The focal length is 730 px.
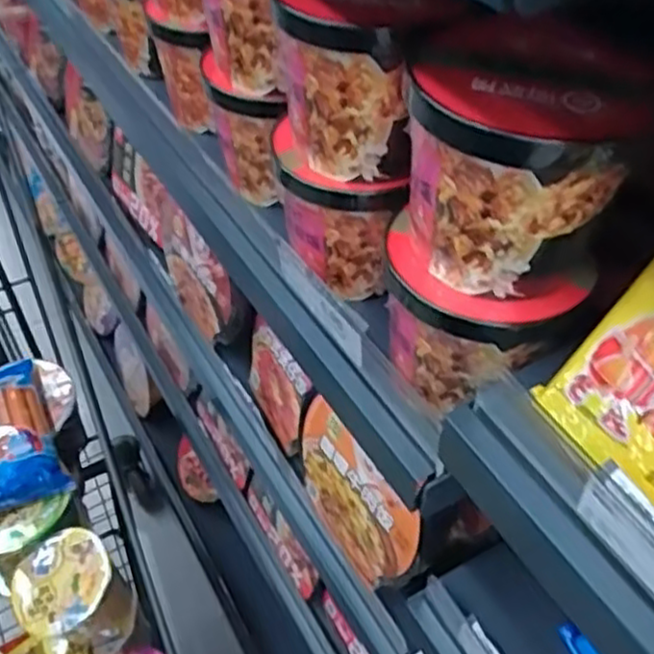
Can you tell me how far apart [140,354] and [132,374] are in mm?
82

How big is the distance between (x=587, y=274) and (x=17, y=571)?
66.0 cm

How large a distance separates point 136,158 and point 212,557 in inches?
27.12

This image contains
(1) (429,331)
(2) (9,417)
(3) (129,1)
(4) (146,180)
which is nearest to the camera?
(1) (429,331)

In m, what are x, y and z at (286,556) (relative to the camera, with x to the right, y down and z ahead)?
(-0.054, 0.302, 0.971)

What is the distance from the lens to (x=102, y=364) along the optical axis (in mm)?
1536

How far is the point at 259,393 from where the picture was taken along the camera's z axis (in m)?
0.79

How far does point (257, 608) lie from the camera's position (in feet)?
3.85

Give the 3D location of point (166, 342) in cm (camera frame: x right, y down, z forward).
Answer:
(-25.2, 2.5, 114.1)

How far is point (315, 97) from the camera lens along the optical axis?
0.39 meters

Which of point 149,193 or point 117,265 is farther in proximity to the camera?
point 117,265

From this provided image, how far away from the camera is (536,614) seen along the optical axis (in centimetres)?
52.6

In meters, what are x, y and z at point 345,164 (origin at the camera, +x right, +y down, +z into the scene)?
(0.011, -0.093, 0.421)

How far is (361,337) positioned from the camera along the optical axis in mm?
442

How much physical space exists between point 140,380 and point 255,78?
0.99m

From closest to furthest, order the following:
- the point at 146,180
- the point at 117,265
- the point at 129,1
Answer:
the point at 129,1 < the point at 146,180 < the point at 117,265

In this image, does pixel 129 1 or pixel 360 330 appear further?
pixel 129 1

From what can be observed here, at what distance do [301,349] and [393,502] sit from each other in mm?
196

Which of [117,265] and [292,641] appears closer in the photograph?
[292,641]

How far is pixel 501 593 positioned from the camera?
1.746 ft

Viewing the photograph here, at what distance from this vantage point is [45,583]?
29.60 inches

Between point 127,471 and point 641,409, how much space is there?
4.100 ft

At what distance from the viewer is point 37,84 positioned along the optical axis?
4.094ft
